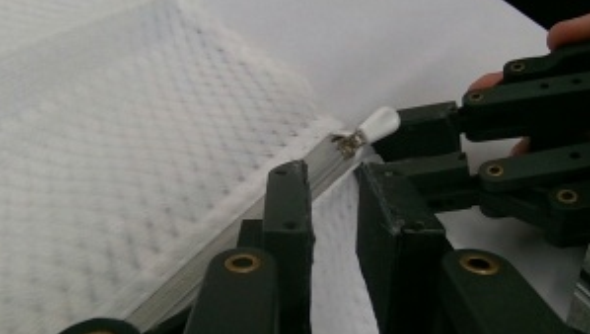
<question>Please report the distance between the lens and the spot at <156, 261>. Answer in centimetres. Number only.</question>
<answer>11.9</answer>
<question>What's the depth to the spot at <391, 259> in centimetres? Number only.</question>
<answer>7.4</answer>
<question>Tell me how far into the scene the spot at <525, 240> sits, measured from the camera. Answer in centimetres. Number only.</question>
<answer>19.3</answer>
<question>Tell me how much more distant the spot at <172, 149> is than the spot at <456, 327>. Answer in centimetres. Number only.</question>
<answer>9.5</answer>
